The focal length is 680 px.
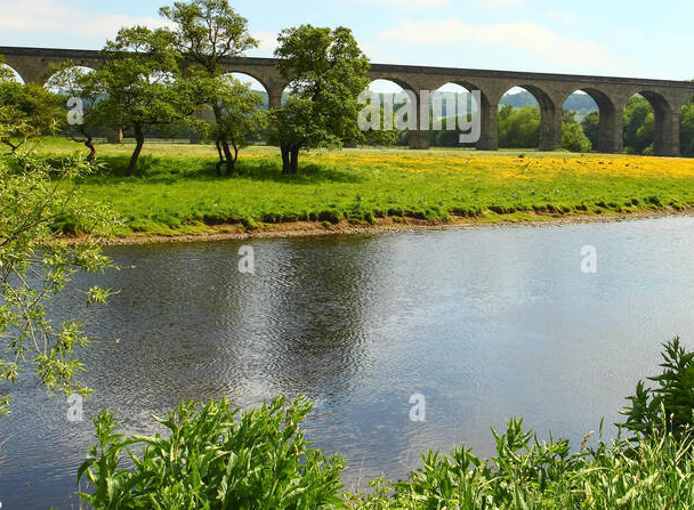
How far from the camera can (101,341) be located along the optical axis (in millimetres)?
13546

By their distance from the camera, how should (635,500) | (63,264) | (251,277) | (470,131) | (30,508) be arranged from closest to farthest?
1. (635,500)
2. (30,508)
3. (63,264)
4. (251,277)
5. (470,131)

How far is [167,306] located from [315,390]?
635 centimetres

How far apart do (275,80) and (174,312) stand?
145ft

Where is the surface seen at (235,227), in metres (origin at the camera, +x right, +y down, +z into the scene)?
(-4.31, -1.24, 27.83)

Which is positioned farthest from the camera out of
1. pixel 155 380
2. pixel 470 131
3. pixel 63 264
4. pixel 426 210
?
pixel 470 131

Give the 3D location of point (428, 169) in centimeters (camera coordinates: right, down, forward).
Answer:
(547, -571, 4370)

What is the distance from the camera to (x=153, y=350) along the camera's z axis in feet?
43.2

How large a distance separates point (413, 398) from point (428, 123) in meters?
56.8

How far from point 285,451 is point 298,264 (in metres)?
17.9

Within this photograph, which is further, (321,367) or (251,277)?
(251,277)

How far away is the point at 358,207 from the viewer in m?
30.5

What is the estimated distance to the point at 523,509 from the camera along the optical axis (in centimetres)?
435

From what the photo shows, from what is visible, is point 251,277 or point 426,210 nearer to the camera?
point 251,277

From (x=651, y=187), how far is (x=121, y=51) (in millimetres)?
31960

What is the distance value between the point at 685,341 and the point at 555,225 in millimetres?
17838

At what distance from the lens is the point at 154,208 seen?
28292 millimetres

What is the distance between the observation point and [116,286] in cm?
1849

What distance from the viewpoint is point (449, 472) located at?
528 centimetres

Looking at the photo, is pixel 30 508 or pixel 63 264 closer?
pixel 30 508

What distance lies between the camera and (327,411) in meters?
10.6

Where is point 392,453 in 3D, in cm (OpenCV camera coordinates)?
(63, 249, 909)

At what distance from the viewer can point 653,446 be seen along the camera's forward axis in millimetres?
5391
